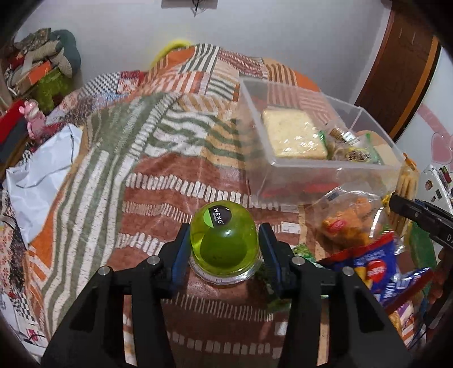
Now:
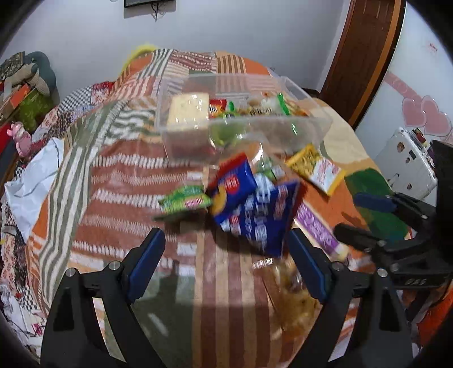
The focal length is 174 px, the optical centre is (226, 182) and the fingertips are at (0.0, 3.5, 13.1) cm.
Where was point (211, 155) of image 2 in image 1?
[306, 200]
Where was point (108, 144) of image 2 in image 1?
[151, 155]
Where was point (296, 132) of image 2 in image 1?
[382, 181]
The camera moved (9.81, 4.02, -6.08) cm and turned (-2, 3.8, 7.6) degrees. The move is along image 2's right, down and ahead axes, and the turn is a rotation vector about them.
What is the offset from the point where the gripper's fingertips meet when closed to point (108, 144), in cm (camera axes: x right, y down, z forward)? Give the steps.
In image 1: (151, 155)
Lens distortion: too large to triangulate
Depth by eye: about 24.4 cm
Right of the camera: about -20.3 cm
Down from the camera: about -6.7 cm
From the fingertips = (right, down, depth) - fingertips = (-20.3, -6.7, 24.4) - (0.0, 3.5, 13.1) = (-20.3, -10.2, 11.3) cm
If I closed now, would that point be between the fingertips? no
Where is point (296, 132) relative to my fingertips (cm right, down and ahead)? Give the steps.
In image 1: (382, 181)
Lens distortion: too large to triangulate
Depth by eye: about 23.5 cm
Right of the camera: about 10.2 cm
Down from the camera: about -7.4 cm
From the fingertips = (right, down, depth) - fingertips = (10.2, -7.4, 23.5) - (0.0, 3.5, 13.1) = (10.2, -10.9, 10.4) cm
If I closed now, would that point be between the fingertips? no
